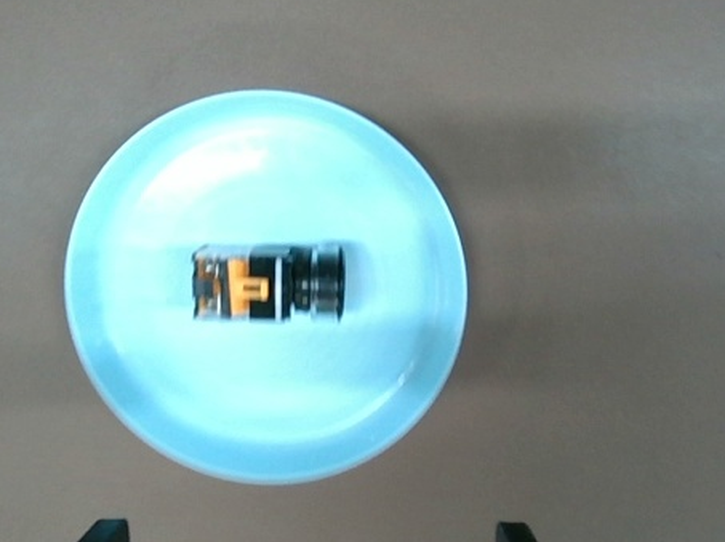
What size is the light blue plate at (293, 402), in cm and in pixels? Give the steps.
Actual size ≈ 18.7 cm
Opposite edges: (176, 109), (354, 464)
Size in pixels = sqrt((354 - 176)^2 + (464 - 109)^2) = 397 px
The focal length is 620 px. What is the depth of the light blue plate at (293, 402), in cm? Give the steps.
Distance = focal length * actual size / size in pixels = 620 * 18.7 / 397 = 29.2 cm
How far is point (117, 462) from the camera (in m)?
0.331
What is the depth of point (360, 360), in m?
0.313
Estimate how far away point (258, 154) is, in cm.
28.5
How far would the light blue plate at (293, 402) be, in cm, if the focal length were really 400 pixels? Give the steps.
Distance = focal length * actual size / size in pixels = 400 * 18.7 / 397 = 18.8 cm
